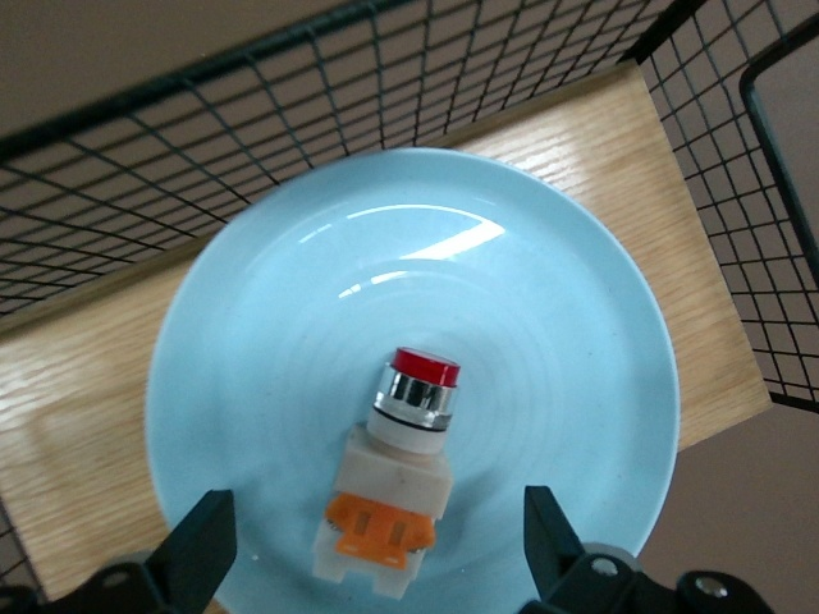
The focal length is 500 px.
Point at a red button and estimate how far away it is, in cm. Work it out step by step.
Pixel: (397, 467)
Edges: (364, 573), (433, 357)
Size in pixels = √((433 - 364)² + (573 - 357)²) = 227 px
Physical size ≈ 8.0 cm
Depth = focal length × physical size / size in pixels = 500 × 8.0 / 227 = 17.6 cm
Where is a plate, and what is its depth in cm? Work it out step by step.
Pixel: (536, 308)
Edges: (149, 381), (677, 381)
Size in pixels = 677 - 149 = 528 px
Physical size ≈ 19.5 cm
Depth = focal length × physical size / size in pixels = 500 × 19.5 / 528 = 18.5 cm
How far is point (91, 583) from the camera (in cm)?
10.2
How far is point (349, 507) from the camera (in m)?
0.170
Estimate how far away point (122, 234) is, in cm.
20.1
